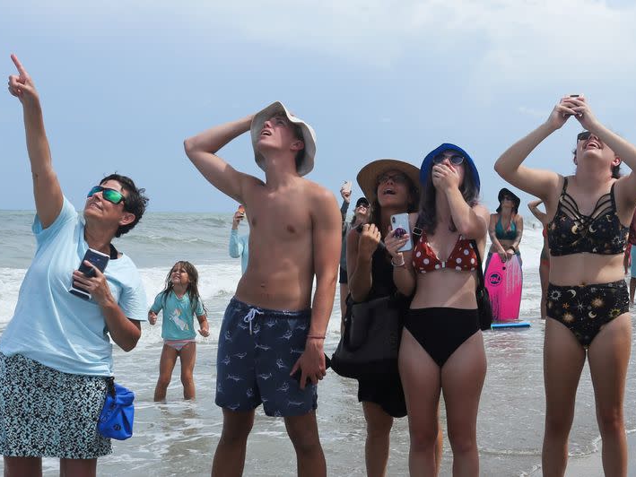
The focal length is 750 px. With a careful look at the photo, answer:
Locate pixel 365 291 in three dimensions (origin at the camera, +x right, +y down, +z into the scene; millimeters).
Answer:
(247, 277, 3890)

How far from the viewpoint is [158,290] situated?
16.5m

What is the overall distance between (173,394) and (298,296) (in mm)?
4104

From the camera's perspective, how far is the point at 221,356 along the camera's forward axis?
12.2ft

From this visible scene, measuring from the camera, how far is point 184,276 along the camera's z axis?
7.34 meters

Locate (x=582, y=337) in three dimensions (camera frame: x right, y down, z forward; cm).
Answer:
(135, 51, 385)

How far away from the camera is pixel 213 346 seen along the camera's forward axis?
9.99 metres

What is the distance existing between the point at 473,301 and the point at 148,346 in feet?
23.1

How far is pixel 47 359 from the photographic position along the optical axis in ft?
10.5

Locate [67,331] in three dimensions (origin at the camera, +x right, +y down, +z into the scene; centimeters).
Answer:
(-110, 41, 327)

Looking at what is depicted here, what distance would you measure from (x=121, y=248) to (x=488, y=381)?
1942 cm

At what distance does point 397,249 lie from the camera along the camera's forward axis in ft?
11.9

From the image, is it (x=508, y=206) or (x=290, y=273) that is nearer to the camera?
(x=290, y=273)

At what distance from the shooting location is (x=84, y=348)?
3.29m

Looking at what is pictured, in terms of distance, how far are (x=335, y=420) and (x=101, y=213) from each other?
3308 mm

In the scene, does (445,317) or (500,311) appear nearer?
(445,317)

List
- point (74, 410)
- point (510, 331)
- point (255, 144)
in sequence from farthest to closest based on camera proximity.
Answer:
point (510, 331), point (255, 144), point (74, 410)

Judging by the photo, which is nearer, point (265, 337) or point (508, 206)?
point (265, 337)

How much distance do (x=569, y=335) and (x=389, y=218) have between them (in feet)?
3.65

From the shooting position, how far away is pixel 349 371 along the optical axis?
387 cm

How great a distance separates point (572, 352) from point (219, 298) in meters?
13.0

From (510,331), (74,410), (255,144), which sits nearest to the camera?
(74,410)

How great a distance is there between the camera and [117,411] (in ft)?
10.9
